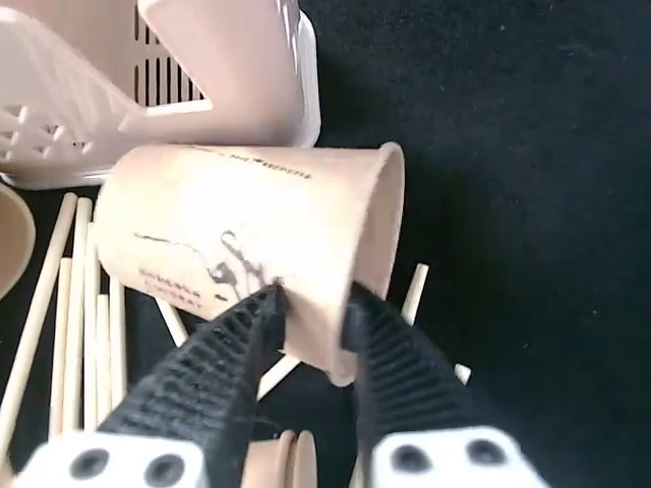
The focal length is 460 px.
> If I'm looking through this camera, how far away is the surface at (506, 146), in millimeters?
177 mm
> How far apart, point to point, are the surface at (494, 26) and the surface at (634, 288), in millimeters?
112 mm
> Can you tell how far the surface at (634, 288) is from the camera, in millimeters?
165 mm
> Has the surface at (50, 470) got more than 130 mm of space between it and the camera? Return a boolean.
false
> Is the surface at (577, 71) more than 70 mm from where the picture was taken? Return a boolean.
true
